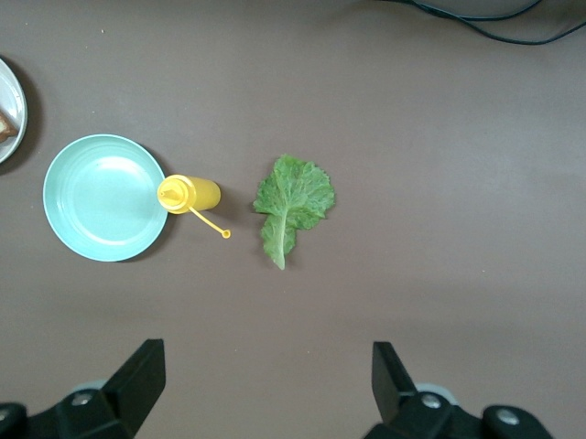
### If you stuck a marker halfway between the lettuce leaf and the yellow squeeze bottle near (181, 194), which side of the marker would the lettuce leaf be on, right or left?
A) left
B) right
B) right

### If the yellow squeeze bottle near (181, 194) were slid straight toward the lettuce leaf, would it move right or left across the image?
A) left
B) right
B) right

